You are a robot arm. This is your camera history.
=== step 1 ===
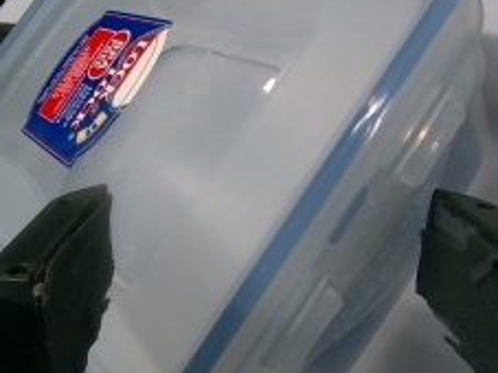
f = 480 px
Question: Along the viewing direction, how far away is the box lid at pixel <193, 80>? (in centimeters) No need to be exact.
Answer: 14cm

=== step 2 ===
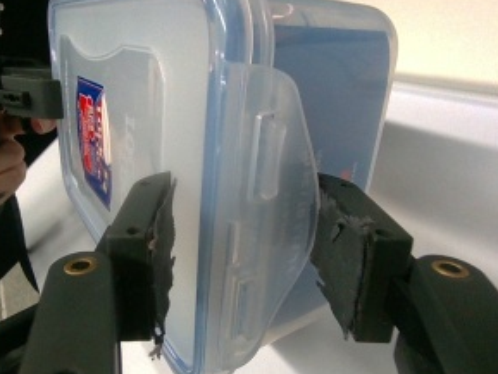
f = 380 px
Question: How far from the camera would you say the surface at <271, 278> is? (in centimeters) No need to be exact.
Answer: 10cm

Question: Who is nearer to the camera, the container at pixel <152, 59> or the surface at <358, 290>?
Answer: the surface at <358, 290>

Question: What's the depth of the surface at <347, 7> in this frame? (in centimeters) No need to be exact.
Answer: 10cm

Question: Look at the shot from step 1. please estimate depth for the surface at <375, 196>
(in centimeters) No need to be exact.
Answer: 11cm

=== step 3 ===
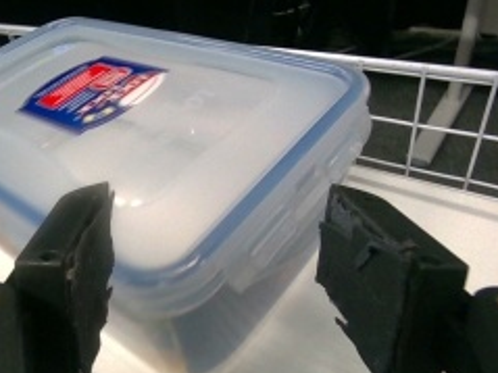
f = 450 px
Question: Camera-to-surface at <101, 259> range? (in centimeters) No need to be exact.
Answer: 9cm

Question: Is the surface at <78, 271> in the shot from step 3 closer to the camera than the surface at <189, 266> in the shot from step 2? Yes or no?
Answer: yes

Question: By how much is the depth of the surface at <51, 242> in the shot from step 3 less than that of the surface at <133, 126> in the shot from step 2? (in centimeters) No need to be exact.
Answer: 7cm

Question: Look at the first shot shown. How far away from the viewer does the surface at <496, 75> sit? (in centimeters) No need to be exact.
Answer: 16cm

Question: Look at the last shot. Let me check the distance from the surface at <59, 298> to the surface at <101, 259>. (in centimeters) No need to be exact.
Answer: 2cm

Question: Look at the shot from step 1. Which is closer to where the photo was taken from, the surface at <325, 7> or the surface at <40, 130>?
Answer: the surface at <325, 7>

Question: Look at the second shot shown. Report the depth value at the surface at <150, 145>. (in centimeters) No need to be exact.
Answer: 12cm

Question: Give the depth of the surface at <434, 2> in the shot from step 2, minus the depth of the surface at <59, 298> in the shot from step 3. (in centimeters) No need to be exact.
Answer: 20cm

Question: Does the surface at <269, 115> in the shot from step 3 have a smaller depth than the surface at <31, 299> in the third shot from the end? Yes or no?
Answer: no

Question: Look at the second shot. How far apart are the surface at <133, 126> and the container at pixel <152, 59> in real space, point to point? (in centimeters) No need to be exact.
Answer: 4cm

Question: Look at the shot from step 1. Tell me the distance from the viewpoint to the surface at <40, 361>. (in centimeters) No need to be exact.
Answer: 7cm

